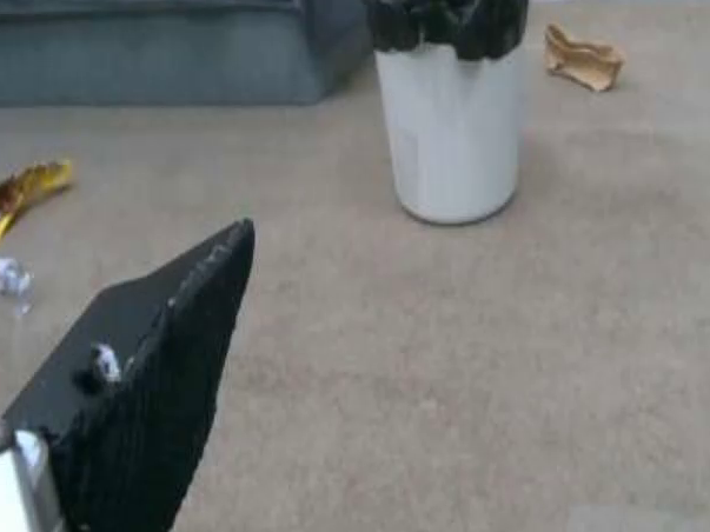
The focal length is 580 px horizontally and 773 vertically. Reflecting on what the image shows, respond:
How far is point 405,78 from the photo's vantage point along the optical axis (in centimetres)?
78.9

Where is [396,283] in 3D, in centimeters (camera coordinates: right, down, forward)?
(5.7, 1.8, 77.8)

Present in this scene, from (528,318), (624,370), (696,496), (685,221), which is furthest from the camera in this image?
(685,221)

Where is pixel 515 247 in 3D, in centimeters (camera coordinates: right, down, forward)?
(22.5, -1.8, 79.5)

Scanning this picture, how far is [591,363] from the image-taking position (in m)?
0.609

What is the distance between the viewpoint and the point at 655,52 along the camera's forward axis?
1.292m

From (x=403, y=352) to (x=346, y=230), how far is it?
0.261 metres

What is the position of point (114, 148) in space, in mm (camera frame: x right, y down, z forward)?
(-498, -184, 1288)

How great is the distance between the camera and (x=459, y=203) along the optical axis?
0.838 m

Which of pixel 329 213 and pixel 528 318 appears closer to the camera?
pixel 528 318

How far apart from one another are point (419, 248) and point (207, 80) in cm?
75.8

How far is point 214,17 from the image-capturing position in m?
1.307

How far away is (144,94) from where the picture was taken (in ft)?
4.779

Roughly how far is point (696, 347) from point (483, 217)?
1.107ft

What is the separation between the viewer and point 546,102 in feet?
3.774

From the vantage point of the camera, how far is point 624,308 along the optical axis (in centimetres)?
66.2

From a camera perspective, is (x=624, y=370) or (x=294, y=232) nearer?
(x=624, y=370)

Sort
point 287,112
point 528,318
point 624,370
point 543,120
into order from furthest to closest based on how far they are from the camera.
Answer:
point 287,112
point 543,120
point 528,318
point 624,370

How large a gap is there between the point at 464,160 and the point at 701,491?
1.480 feet

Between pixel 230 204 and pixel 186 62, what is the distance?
485mm

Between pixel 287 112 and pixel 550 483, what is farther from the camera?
pixel 287 112

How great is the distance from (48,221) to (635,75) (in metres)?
1.164

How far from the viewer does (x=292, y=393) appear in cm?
65.4
